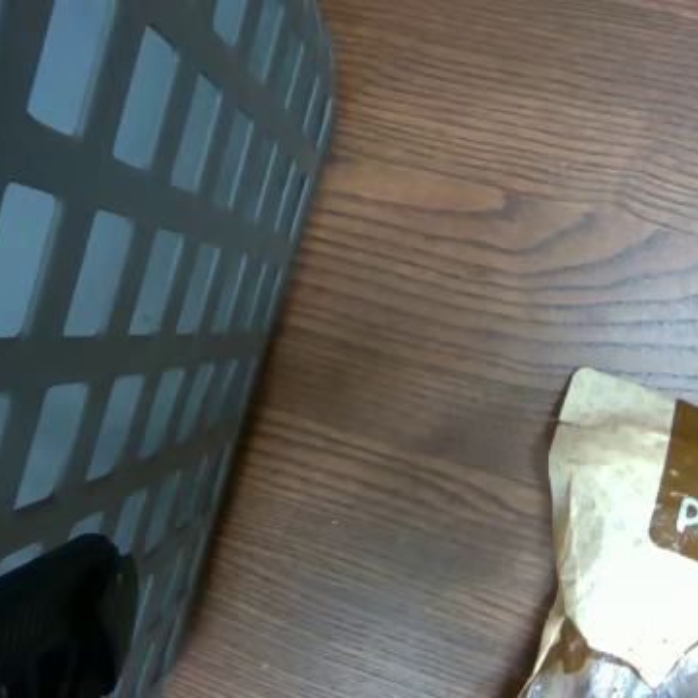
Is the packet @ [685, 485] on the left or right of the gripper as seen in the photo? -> right
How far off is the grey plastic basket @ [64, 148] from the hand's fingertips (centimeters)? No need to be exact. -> 10
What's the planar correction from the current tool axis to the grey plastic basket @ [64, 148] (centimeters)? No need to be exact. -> left 7; up 5
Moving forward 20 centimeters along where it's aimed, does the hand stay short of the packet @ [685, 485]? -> no
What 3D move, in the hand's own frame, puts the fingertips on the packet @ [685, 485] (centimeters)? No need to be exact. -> right 10; down 8; forward 12
